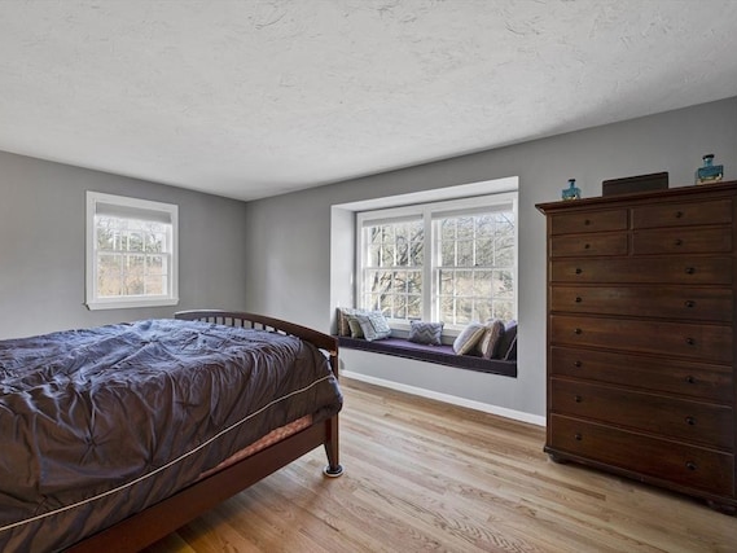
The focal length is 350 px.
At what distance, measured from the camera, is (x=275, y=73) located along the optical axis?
79.1 inches

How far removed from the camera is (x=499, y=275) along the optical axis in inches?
142

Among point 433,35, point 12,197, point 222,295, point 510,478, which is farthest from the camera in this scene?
point 222,295

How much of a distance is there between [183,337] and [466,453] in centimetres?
211

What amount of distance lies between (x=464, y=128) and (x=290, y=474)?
2762 mm

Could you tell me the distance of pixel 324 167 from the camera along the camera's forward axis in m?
3.77

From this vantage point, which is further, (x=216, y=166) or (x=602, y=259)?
(x=216, y=166)

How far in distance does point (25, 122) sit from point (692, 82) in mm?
4562

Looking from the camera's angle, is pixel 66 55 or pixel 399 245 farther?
pixel 399 245

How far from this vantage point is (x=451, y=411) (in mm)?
3228

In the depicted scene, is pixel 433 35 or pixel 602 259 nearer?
pixel 433 35

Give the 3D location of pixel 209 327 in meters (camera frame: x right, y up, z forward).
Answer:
(-1.23, -0.39, 2.72)

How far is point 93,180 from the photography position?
3852 millimetres

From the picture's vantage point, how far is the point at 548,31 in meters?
1.67

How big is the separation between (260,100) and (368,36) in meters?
0.94

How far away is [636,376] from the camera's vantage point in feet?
6.82

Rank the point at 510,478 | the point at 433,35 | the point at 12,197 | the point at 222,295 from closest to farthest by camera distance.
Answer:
the point at 433,35
the point at 510,478
the point at 12,197
the point at 222,295

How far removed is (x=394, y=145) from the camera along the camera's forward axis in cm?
311

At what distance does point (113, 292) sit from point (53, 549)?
11.7 ft

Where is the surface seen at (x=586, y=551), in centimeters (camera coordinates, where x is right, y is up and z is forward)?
(99, -125, 159)

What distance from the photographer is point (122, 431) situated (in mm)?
1302

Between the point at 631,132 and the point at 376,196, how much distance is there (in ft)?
7.69

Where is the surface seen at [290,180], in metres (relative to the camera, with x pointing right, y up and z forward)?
(-0.95, 1.17, 4.29)
